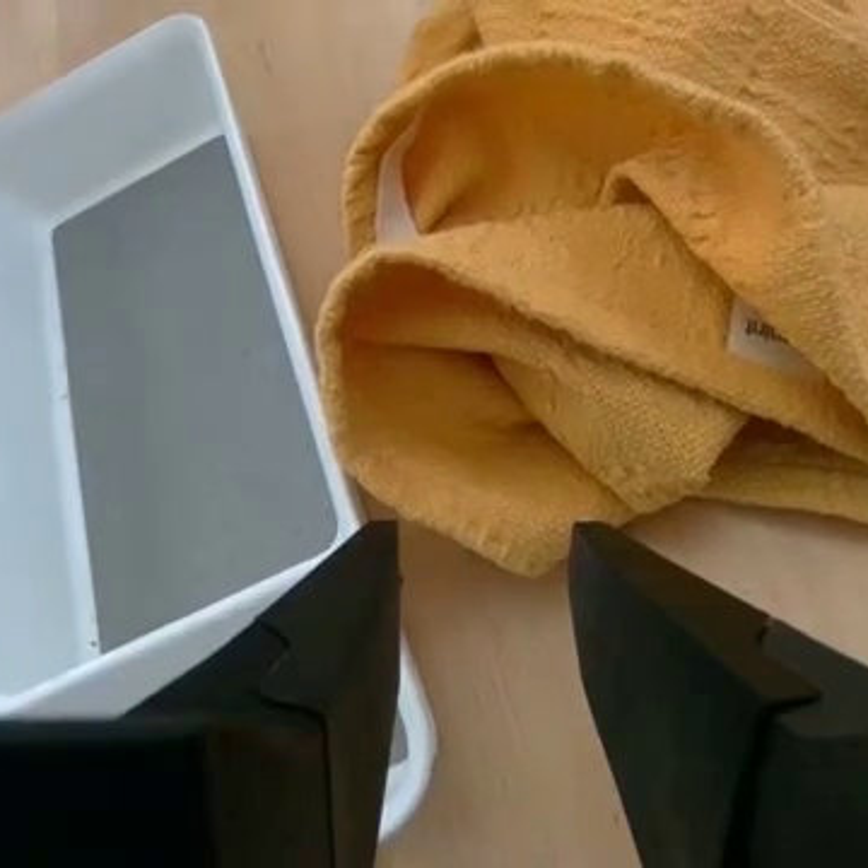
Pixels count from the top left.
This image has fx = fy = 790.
* **sideways offset of the yellow cloth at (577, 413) from fingertips (inches; use signs: + is right):** +1.3
* **the tray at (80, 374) fingertip range (inches):** 10.2
* **distance from camera to the yellow cloth (inches):** 7.7
